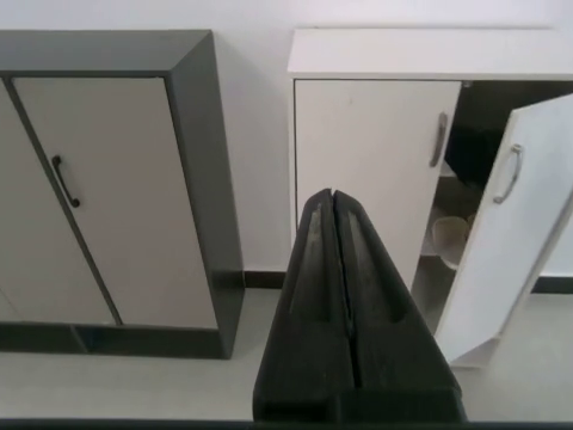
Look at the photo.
Prompt: closest to cam between the surface at (x=210, y=411) and the surface at (x=109, y=91)?
Response: The surface at (x=109, y=91) is closer to the camera.

Prompt: closest to cam between the surface at (x=159, y=59) and the surface at (x=417, y=32)?
Response: The surface at (x=159, y=59) is closer to the camera.

Prompt: Estimate, in the real 3D scene, the distance from the surface at (x=210, y=411) to the surface at (x=417, y=32). Report lengths in millimetres.
Response: About 945 mm, straight-line.

Prompt: How far is the surface at (x=356, y=171) from where the picture was taken? Report lengths in millimetres.
Response: The camera is 665 mm from the surface at (x=356, y=171).

Prompt: Compute the depth of the surface at (x=98, y=145) in camera coordinates. Report lengths in millimetres.
Response: I'd estimate 666 mm.

Prompt: Does the gap between the lens and the surface at (x=119, y=83) exceed 500 mm? Write 1 for yes and 0 for no.
Response: 1

Prompt: how far is it the surface at (x=109, y=91) to the surface at (x=159, y=59)
Report lengths in millimetres.
Response: Roughly 93 mm.

